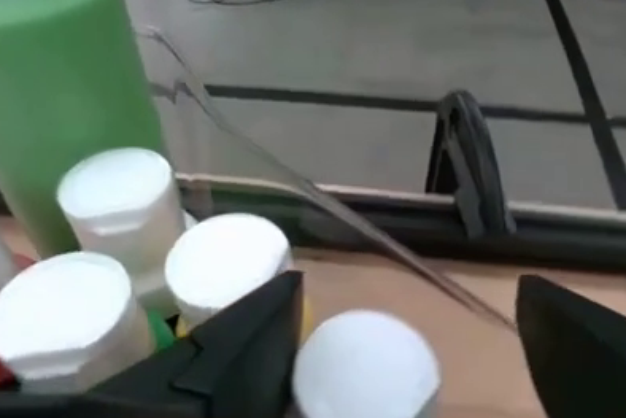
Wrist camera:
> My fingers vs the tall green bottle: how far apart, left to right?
Left by 3.4 inches
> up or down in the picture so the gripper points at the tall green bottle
Up
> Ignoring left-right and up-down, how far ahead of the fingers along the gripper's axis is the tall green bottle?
Approx. 0.9 inches
